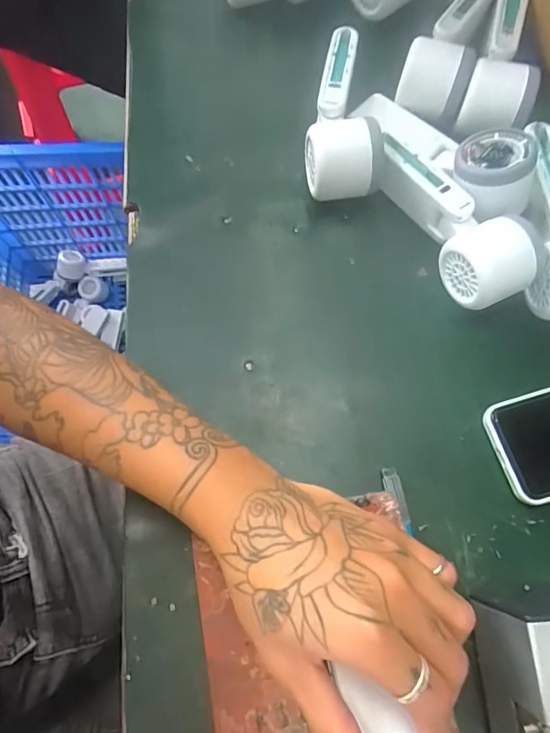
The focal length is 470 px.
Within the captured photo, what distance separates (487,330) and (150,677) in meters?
0.34

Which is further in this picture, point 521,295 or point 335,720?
point 521,295

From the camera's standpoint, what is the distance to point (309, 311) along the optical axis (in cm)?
38.2

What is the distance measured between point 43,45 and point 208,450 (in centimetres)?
74.4

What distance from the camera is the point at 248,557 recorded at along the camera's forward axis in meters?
0.23

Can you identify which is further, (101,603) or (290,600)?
(101,603)

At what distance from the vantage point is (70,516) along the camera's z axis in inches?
18.34

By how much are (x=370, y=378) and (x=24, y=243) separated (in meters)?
0.97

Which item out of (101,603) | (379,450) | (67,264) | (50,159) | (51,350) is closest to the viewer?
(51,350)

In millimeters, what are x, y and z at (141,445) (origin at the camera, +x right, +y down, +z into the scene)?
(-74, 44, 258)

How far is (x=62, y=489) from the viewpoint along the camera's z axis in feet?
1.54

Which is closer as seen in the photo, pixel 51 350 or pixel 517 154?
pixel 51 350

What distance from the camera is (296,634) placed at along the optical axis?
0.21 metres

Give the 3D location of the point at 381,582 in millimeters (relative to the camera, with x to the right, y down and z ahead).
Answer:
(50, 100, 216)

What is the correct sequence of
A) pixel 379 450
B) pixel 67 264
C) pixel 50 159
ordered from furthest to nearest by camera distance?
pixel 67 264 → pixel 50 159 → pixel 379 450

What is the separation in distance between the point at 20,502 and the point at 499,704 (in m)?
0.42

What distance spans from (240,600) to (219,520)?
0.04 m

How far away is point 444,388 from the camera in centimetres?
36.2

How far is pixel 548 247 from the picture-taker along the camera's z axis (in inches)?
13.60

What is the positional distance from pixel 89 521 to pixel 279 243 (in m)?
0.33

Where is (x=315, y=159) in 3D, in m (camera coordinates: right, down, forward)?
(0.033, -0.168, 0.378)

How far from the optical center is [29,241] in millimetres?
1048

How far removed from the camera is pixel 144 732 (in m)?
0.28
